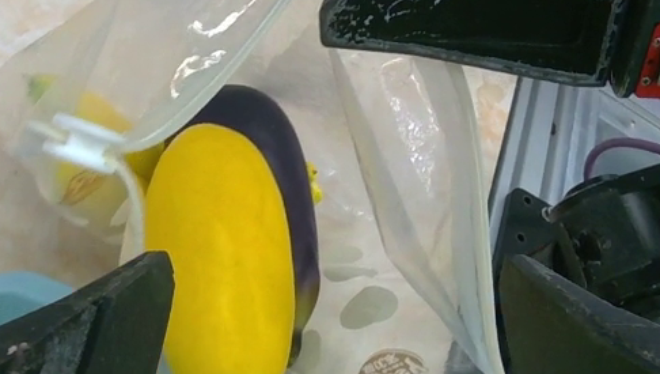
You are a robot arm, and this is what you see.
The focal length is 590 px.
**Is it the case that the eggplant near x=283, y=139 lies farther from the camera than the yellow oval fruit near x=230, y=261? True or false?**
true

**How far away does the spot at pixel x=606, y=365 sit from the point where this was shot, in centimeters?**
about 8.9 centimeters

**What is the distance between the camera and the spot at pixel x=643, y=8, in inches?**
about 5.3 inches

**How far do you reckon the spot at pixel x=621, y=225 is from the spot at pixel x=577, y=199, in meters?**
about 0.029 meters

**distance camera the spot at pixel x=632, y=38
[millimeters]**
about 139 millimeters

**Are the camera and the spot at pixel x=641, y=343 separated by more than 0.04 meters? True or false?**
true

